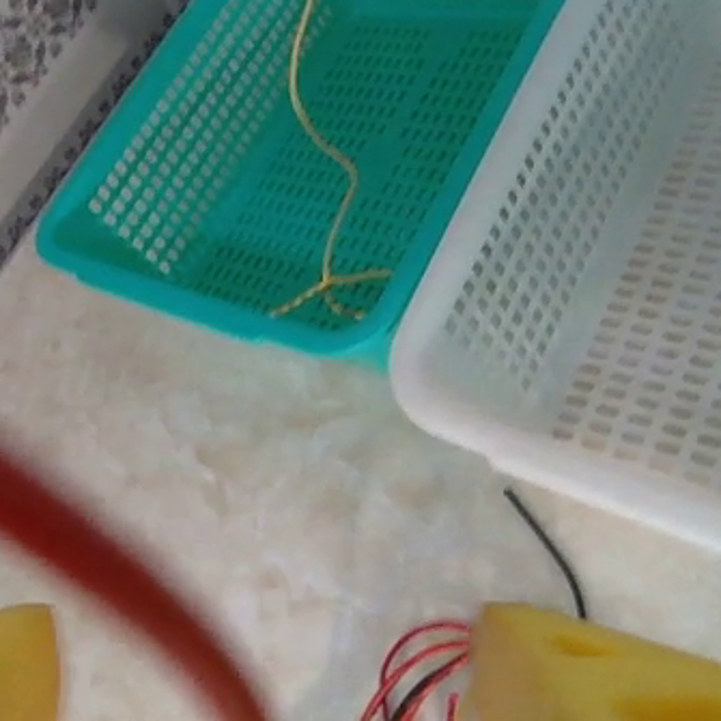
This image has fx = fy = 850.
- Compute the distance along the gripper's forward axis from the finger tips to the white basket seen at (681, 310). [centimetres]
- Approx. 31.4 cm
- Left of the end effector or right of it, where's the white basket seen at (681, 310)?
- Right
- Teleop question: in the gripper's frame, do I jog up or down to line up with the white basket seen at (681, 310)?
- Down
